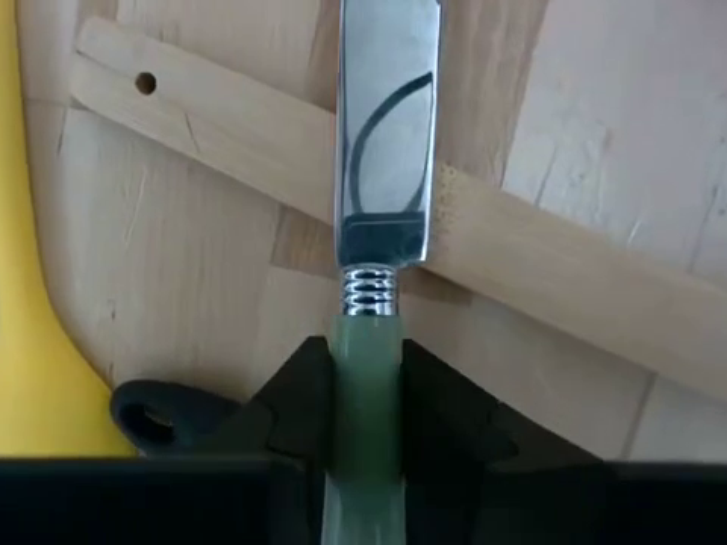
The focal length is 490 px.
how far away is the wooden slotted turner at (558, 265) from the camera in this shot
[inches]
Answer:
4.0
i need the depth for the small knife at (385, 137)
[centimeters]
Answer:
9.1
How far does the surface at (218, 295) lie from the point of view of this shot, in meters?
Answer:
0.110
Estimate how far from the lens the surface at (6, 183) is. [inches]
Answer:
4.0
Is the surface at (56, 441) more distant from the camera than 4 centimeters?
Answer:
yes
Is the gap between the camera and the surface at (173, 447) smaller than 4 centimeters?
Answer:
no
